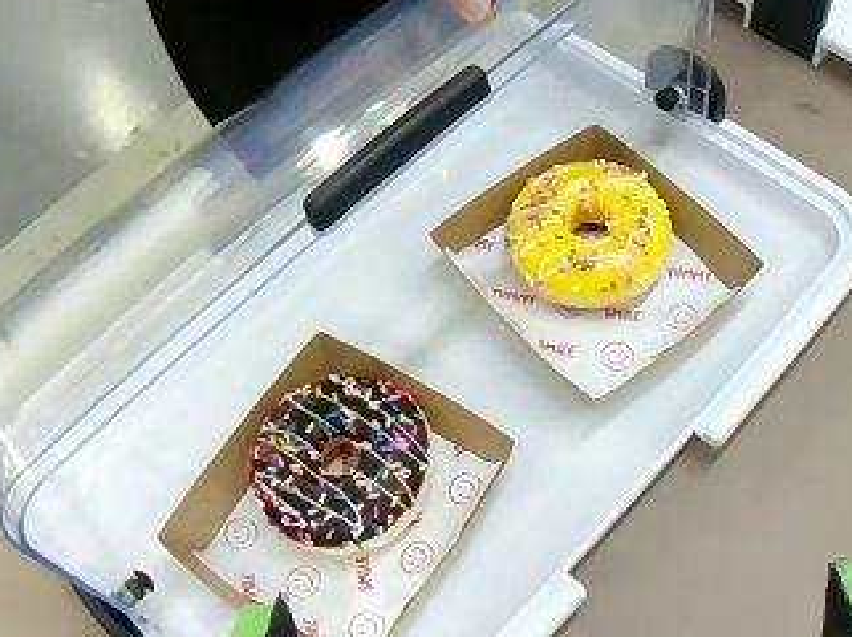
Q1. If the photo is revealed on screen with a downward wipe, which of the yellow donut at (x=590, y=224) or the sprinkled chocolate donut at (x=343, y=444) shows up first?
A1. The yellow donut.

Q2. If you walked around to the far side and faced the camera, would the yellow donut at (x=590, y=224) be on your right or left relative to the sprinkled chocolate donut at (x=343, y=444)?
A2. Left.

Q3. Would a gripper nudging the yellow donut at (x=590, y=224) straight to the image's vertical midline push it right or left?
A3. Left.

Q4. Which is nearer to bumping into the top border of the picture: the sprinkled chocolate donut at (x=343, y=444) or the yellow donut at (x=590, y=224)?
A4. The yellow donut.

